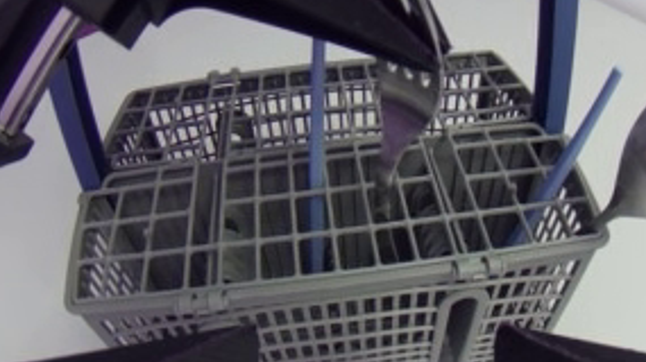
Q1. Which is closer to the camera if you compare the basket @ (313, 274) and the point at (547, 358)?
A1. The point at (547, 358).

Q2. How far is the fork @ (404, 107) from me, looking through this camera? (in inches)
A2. 6.2 inches.

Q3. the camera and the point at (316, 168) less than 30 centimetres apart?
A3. Yes.

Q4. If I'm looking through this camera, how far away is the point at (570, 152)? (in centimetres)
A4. 17.3 centimetres.

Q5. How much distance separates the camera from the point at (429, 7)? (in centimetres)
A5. 13.1 centimetres.

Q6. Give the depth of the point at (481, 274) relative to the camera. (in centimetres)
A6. 18.0 centimetres.

